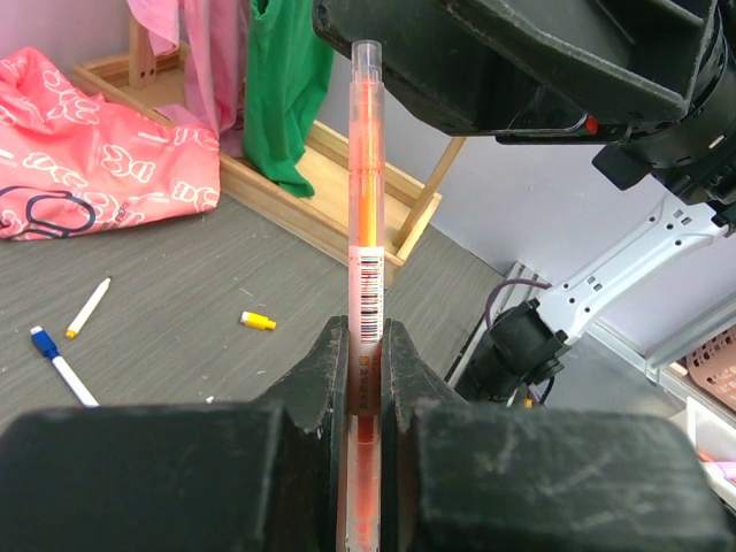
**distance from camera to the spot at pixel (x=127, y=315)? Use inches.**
It's 19.2 inches away.

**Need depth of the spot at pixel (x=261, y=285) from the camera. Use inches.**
23.1 inches, roughly.

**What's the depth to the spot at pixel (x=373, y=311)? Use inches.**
4.8 inches, roughly.

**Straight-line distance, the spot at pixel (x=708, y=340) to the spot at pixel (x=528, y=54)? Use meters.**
The distance is about 0.899 meters.

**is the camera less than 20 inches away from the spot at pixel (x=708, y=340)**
No

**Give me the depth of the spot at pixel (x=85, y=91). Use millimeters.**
The spot at pixel (x=85, y=91) sits about 659 millimeters away.

